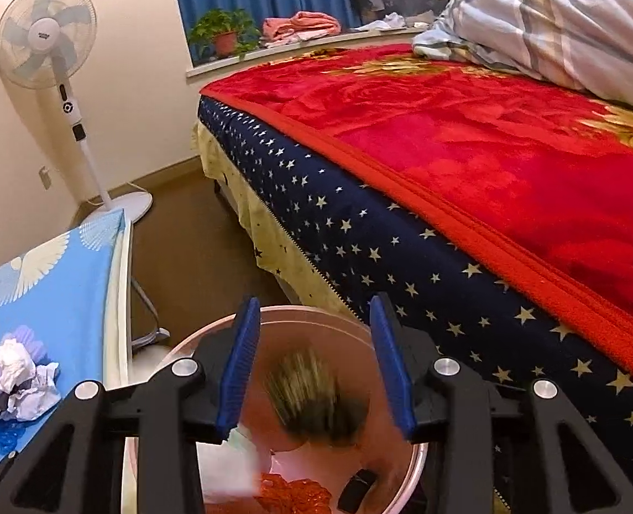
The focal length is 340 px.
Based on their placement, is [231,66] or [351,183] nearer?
[351,183]

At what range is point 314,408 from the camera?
0.394 meters

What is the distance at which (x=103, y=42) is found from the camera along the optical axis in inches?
42.26

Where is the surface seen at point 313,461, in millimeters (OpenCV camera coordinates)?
(-3, 307, 443)

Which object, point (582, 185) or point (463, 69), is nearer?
point (582, 185)

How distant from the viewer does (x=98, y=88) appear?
117.5 cm

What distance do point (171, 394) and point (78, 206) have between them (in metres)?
1.779

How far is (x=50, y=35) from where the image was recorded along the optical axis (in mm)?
725

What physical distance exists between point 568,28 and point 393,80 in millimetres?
327

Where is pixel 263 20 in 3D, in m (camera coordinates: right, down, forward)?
(-0.348, -1.544, 1.826)

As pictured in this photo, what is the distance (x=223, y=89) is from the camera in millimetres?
771

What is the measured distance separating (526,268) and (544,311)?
0.98 inches

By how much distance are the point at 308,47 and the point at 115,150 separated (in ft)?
3.640

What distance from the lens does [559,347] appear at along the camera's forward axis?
122 millimetres

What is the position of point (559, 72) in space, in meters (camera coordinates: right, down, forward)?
(0.399, -0.287, 0.385)

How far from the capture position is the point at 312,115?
39.6cm

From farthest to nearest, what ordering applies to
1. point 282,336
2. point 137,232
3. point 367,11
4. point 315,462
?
point 367,11 > point 137,232 > point 315,462 > point 282,336

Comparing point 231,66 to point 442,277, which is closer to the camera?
point 442,277

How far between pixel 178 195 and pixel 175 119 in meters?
0.378

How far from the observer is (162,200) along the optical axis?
1461mm

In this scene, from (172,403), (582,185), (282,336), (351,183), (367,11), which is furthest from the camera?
(367,11)

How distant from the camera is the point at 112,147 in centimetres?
135.2

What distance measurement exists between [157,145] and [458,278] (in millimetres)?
1642
